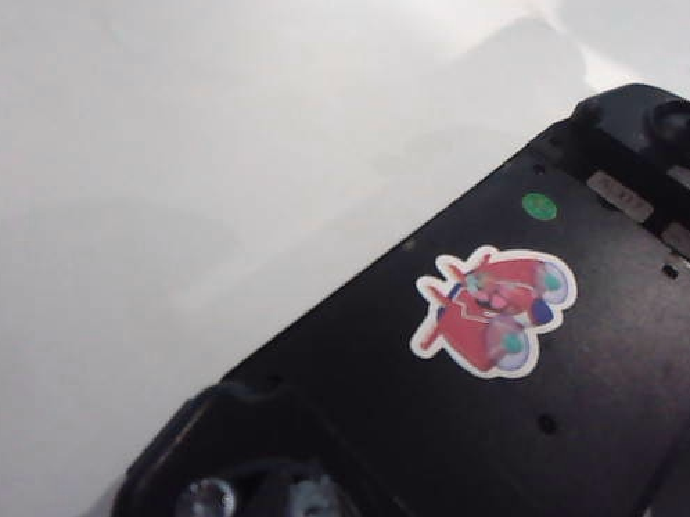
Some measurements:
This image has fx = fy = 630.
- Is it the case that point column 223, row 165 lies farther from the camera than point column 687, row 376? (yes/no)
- Yes.
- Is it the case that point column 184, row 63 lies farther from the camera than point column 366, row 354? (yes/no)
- Yes.
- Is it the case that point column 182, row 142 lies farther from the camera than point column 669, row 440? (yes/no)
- Yes.
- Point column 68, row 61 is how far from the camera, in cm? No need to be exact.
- It's about 20 cm away.
